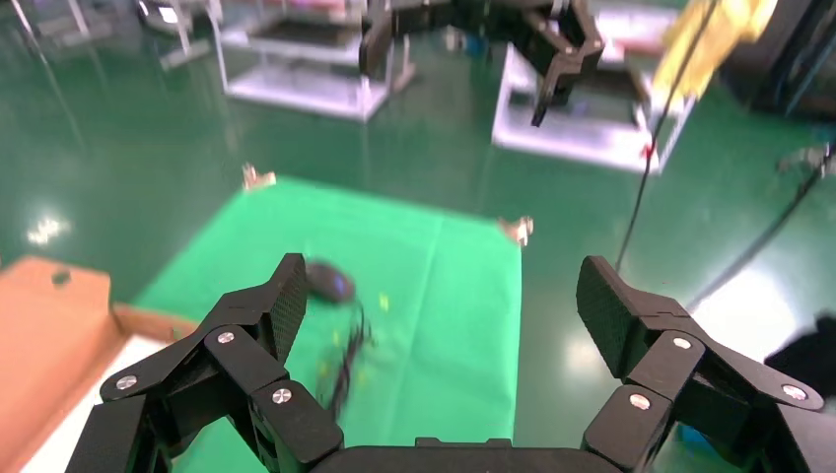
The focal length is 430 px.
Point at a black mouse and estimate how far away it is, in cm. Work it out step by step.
Pixel: (329, 283)
Opposite edges: (330, 265), (330, 302)
Size in the image = 302 - 265 = 37 px
Real size ≈ 5.6 cm
Distance from the camera = focal length * real size / size in the image = 430 * 5.6 / 37 = 65.1 cm
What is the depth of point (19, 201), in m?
1.83
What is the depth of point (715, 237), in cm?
207.3
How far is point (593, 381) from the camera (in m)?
1.35
